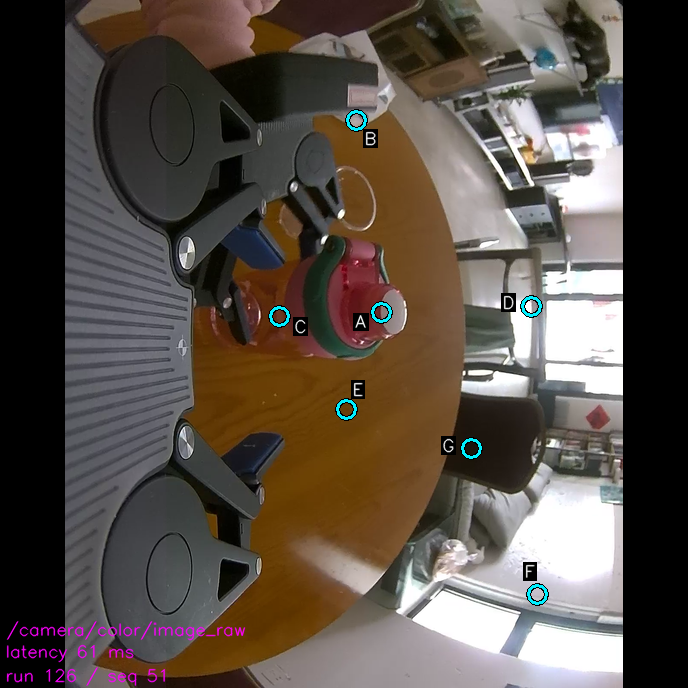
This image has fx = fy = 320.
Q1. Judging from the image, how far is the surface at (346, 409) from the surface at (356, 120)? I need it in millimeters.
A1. ~415mm

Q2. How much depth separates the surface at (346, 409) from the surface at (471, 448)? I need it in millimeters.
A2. ~741mm

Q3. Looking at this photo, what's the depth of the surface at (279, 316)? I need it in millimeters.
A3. ~189mm

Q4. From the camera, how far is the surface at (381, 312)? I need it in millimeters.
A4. ~162mm

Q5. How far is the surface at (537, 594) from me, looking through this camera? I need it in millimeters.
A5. ~1095mm

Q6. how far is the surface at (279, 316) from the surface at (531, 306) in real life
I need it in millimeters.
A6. ~955mm

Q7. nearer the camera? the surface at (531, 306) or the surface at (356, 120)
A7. The surface at (356, 120)

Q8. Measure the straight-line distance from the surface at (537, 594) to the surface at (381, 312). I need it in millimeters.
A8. ~1897mm

